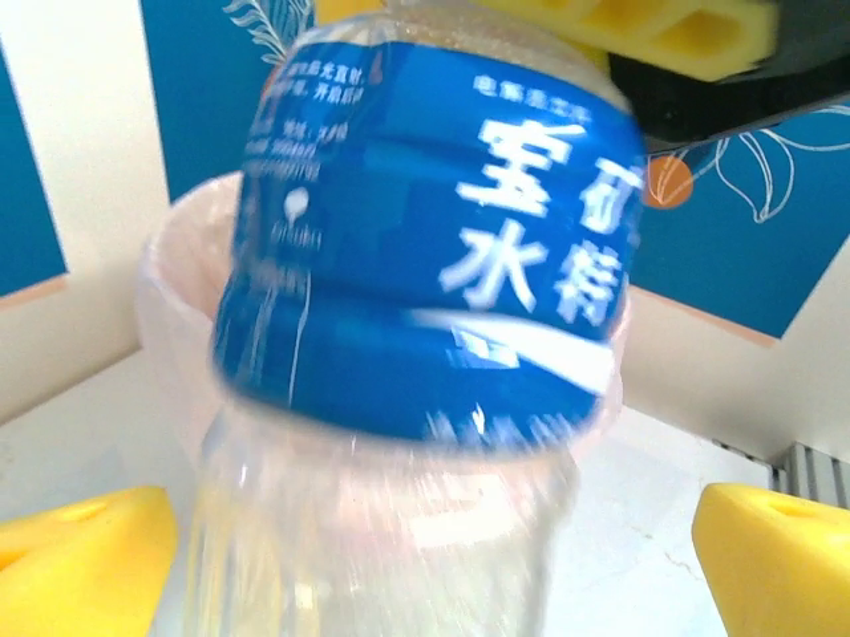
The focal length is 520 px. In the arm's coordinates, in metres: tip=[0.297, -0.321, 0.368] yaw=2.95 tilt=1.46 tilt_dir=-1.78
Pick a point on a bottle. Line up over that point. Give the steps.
Bottle: pixel (434, 235)
Spot straight below the gripper: (434, 512)
Gap right in the image ~ -0.007 m
Gap up in the image ~ -0.003 m
Image right, in the arm's axes = (cos(yaw), sin(yaw)) = (cos(2.95), sin(2.95)) = (-0.982, 0.190)
Image up, in the arm's axes = (-sin(yaw), cos(yaw)) = (-0.190, -0.982)
Move = gap right * image right + gap up * image up = -0.007 * (-0.982, 0.190) + (-0.003) * (-0.190, -0.982) = (0.007, 0.002) m
Goal = tip + move = (0.297, -0.321) + (0.007, 0.002) = (0.304, -0.319) m
Length of the move = sqrt(0.007**2 + 0.002**2) = 0.007 m
Lined up already (within 0.02 m)? 0.007 < 0.02, so yes
